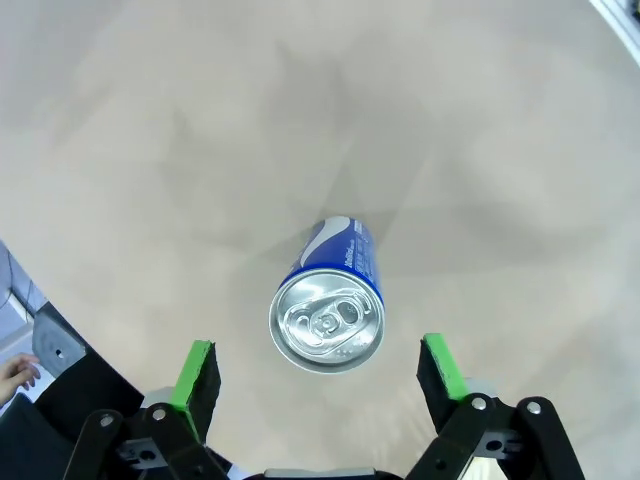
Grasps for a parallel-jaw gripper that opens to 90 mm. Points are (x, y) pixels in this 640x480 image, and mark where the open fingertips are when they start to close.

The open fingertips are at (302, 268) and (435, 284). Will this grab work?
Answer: No

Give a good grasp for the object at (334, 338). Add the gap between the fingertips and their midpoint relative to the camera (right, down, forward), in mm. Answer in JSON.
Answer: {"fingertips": [[261, 285], [401, 309]], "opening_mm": 72, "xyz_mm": [7, 26, 182]}

